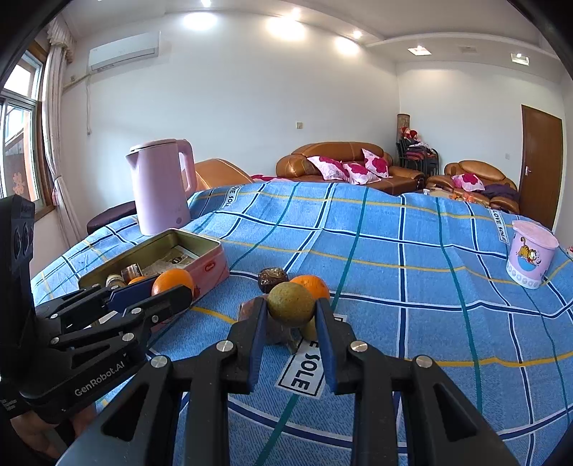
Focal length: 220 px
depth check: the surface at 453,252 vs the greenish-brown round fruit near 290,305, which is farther the surface at 453,252
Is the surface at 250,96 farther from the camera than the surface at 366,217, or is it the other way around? the surface at 250,96
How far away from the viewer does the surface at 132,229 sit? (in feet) 1.5 ft
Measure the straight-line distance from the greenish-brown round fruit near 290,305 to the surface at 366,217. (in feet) 1.1 ft
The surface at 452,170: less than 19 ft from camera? yes
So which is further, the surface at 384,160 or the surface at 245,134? the surface at 384,160
